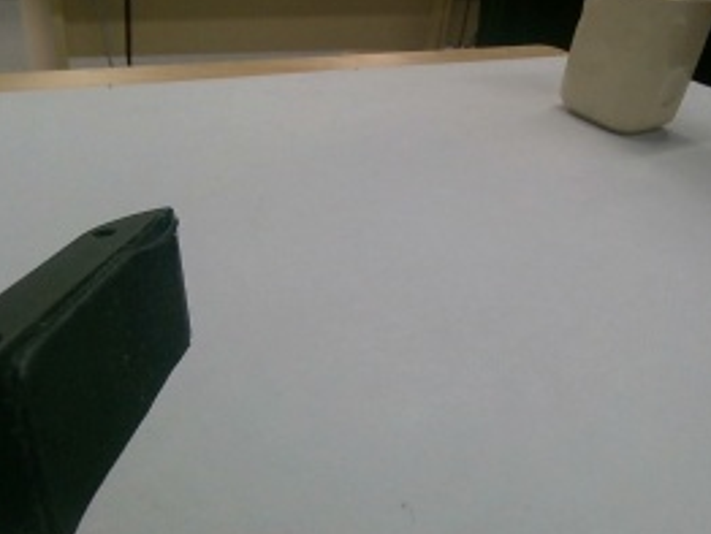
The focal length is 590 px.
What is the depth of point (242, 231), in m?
0.272
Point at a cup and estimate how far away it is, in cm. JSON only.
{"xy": [647, 25], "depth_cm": 43.0}
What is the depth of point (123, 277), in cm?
7.3
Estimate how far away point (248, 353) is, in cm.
20.8
